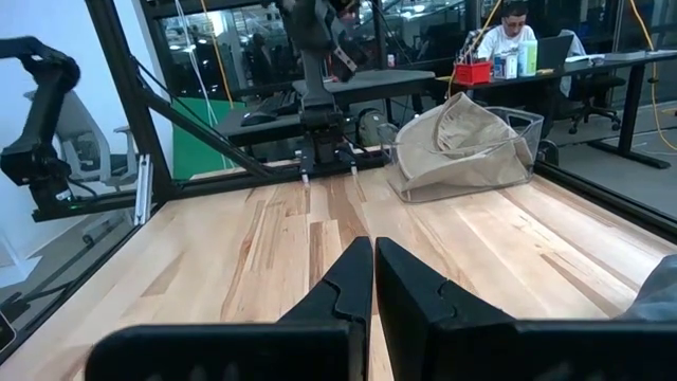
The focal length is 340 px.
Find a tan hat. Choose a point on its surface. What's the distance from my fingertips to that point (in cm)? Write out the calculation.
Where the fingertips would meet: at (376, 250), depth ~ 10.9 cm
Tan hat: at (461, 152), depth ~ 60.6 cm
Forward = object depth - fingertip depth = 60.6 - 10.9 = 49.7 cm
Right of the fingertips ~ 19.9 cm
Down from the fingertips ~ -8.7 cm
Distance = sqrt(forward**2 + right**2 + down**2) = sqrt(49.7**2 + 19.9**2 + (-8.7)**2) = 54.2 cm
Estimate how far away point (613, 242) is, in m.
0.397
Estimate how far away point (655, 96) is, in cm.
335.2
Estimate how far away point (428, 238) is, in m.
0.464
